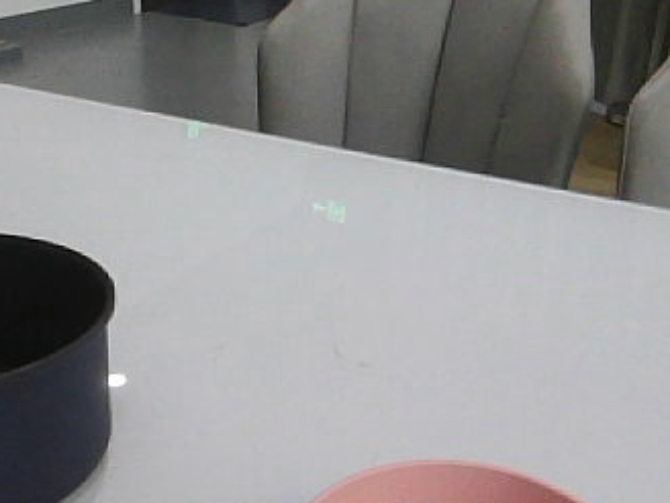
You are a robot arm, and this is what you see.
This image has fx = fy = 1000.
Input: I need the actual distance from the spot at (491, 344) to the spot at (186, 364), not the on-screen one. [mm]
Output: Best guess: 196 mm.
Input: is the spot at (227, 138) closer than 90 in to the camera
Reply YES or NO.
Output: YES
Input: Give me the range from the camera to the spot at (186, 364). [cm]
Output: Roughly 60.3 cm from the viewpoint.
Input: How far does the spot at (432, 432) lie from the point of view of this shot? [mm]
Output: It's about 549 mm away.
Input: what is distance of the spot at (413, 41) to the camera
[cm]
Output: Roughly 146.9 cm.
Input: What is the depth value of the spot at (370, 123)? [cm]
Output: Estimated at 149.7 cm.
